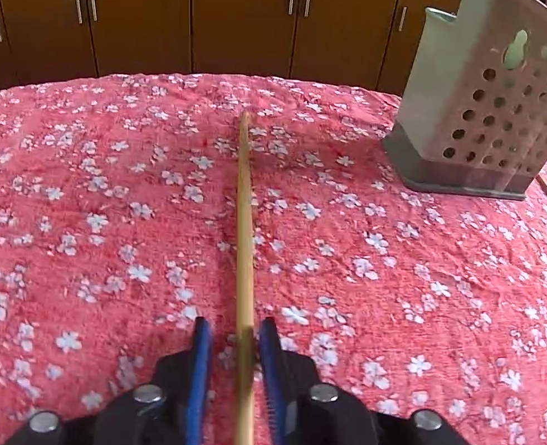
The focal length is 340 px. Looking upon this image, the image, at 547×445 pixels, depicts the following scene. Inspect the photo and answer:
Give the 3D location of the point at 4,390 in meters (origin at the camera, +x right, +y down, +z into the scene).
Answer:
(-0.104, 0.065, 0.091)

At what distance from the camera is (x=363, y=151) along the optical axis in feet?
0.741

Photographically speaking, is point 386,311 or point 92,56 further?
point 92,56

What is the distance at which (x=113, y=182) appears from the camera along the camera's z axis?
0.176 m

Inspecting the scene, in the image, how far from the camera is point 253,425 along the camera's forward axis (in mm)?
104

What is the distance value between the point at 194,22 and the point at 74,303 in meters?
1.210

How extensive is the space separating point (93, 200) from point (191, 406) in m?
0.135

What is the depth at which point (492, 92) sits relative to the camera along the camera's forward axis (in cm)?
15.4

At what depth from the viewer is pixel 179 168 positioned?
19.0 centimetres

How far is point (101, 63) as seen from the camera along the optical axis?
1.094 meters

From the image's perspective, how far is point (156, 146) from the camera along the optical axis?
0.662 ft

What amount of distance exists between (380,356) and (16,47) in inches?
59.61

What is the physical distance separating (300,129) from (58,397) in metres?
0.211

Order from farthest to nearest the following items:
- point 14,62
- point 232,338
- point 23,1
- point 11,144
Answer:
point 14,62, point 23,1, point 11,144, point 232,338

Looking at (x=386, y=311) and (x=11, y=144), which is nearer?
(x=386, y=311)

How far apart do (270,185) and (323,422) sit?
0.139m

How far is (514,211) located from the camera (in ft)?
0.706

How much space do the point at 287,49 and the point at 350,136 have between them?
1.116 metres

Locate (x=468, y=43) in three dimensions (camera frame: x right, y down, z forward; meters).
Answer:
(0.101, -0.091, 0.136)

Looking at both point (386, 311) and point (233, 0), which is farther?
point (233, 0)

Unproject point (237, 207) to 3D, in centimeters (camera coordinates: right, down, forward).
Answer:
(-1.8, -0.8, 17.3)

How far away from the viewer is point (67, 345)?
0.111 metres

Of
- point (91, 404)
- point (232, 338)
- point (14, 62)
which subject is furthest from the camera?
point (14, 62)
